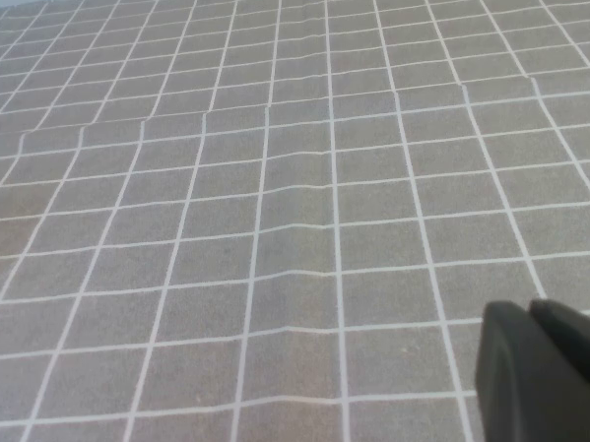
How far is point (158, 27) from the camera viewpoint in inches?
26.18

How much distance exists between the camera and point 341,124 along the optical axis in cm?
45.3

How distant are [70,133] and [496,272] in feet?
1.166

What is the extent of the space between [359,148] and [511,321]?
328 millimetres

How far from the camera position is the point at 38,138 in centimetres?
49.2

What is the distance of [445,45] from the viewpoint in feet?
1.772

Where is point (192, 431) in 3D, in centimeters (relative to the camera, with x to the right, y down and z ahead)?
(-4.5, 9.3, 26.0)

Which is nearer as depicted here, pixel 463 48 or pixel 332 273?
pixel 332 273

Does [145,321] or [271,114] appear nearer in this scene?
[145,321]

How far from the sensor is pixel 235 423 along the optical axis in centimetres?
26.0

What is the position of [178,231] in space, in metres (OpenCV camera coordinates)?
(-0.073, 0.007, 0.372)

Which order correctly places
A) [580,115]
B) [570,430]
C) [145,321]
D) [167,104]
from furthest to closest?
[167,104] → [580,115] → [145,321] → [570,430]

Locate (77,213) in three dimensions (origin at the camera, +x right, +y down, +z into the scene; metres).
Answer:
(-0.147, -0.005, 0.402)

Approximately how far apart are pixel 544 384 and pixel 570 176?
1.062 ft

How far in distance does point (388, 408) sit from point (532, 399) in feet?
0.620

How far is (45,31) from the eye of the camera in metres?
0.697

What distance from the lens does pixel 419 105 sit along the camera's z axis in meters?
0.461

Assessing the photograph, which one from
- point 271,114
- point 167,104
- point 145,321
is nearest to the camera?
point 145,321

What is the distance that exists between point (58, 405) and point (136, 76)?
0.367 m

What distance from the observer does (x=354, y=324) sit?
29.7 centimetres

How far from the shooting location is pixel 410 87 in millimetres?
487

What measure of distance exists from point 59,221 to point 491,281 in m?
0.275

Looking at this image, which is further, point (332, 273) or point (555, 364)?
point (332, 273)
